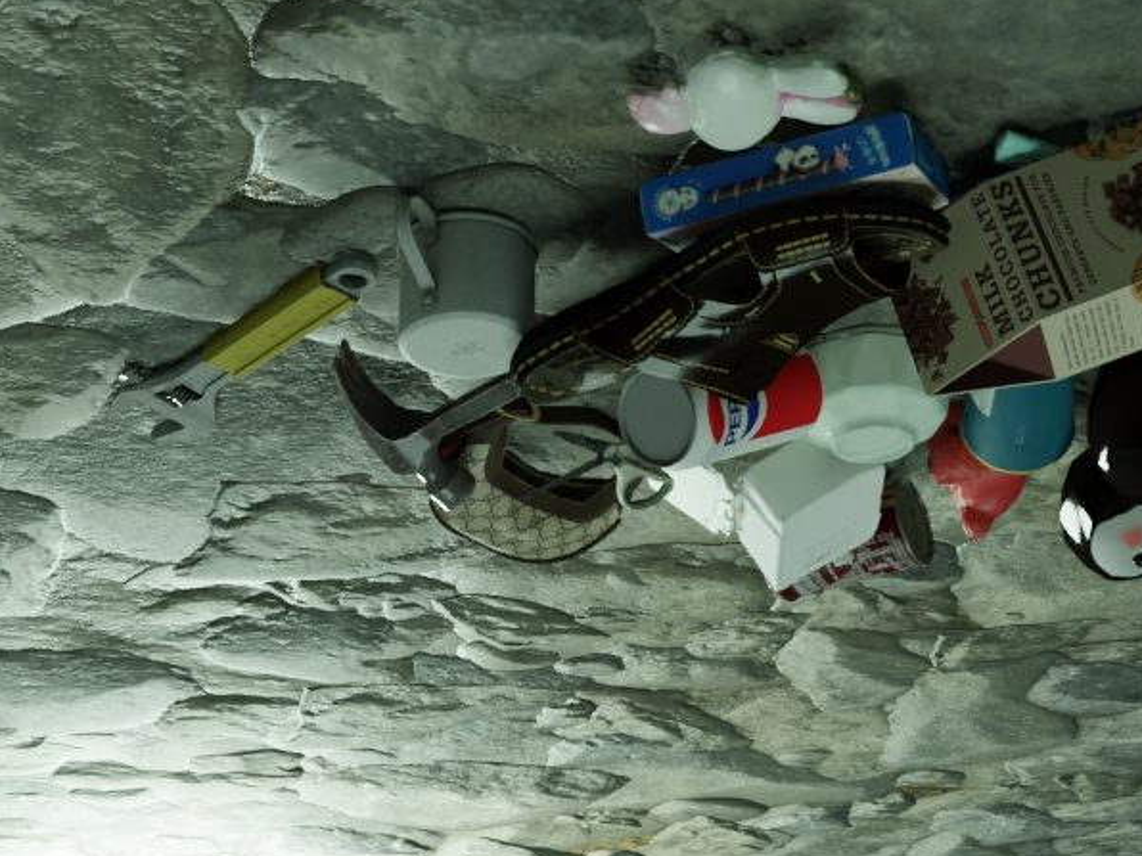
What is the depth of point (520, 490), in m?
1.23
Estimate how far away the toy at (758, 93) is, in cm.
90.4
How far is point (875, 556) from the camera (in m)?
1.32
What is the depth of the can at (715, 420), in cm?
110.7
